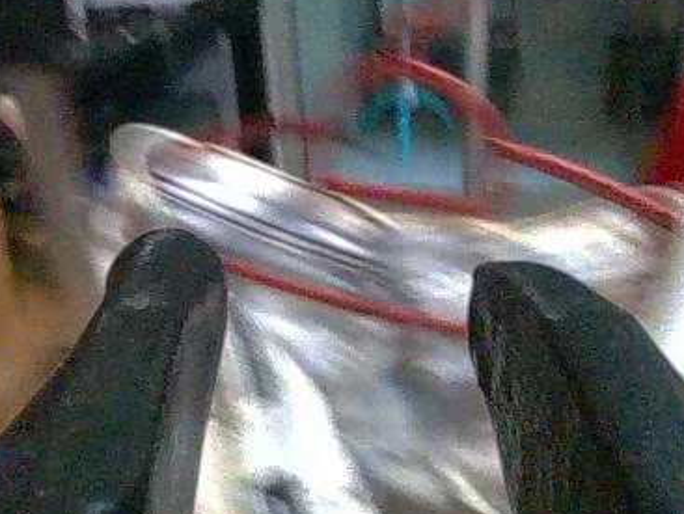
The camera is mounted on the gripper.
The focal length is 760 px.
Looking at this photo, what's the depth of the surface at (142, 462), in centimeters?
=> 6.0
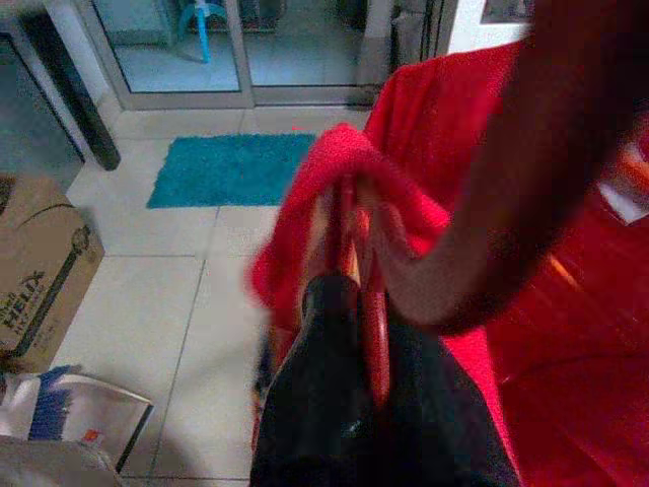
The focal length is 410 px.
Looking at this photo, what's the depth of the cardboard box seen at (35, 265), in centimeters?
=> 82.2
